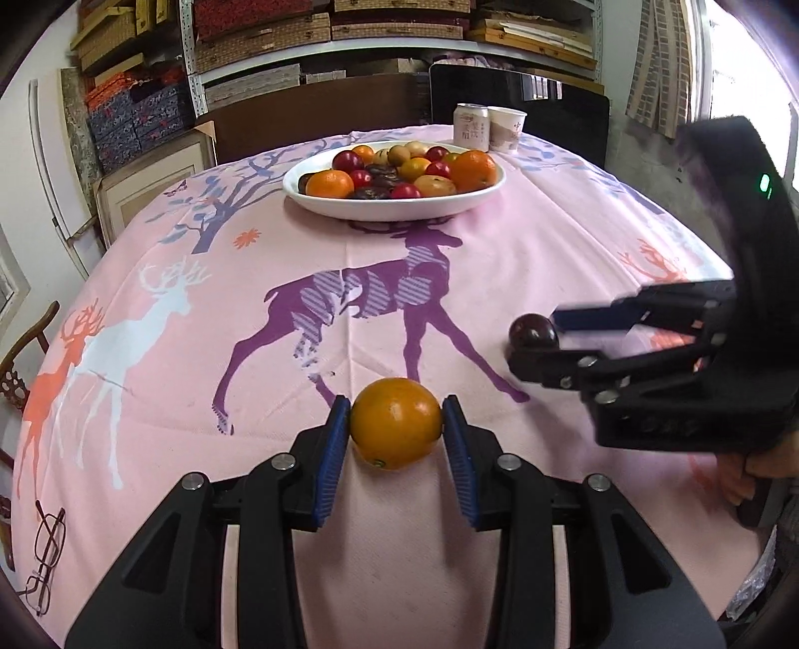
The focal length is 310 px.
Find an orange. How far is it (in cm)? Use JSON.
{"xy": [395, 422], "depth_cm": 10.7}
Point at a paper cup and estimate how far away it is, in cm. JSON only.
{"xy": [507, 129], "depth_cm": 42.8}
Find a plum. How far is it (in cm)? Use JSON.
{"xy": [532, 329], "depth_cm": 15.7}
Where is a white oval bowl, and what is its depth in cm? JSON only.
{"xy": [394, 212], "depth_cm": 24.6}
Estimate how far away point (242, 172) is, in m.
0.451
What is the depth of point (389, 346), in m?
0.182
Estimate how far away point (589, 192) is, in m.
0.332
